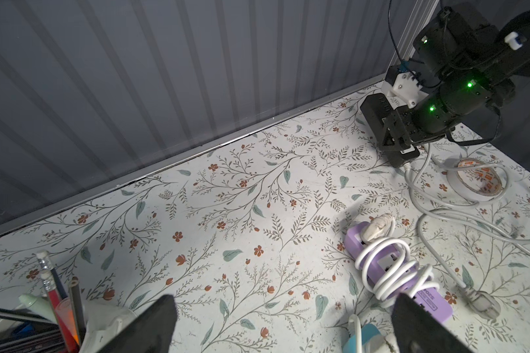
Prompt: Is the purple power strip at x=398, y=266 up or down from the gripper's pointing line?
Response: down

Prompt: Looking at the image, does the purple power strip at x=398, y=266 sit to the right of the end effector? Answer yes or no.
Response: yes

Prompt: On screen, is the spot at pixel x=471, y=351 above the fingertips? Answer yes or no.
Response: no

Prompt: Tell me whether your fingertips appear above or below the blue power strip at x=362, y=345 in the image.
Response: above

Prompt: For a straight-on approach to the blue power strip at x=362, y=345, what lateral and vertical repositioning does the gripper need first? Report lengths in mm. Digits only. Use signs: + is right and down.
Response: 99, 208

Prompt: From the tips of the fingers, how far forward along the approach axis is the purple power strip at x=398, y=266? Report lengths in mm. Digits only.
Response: 152

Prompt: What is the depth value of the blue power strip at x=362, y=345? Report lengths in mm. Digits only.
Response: 274

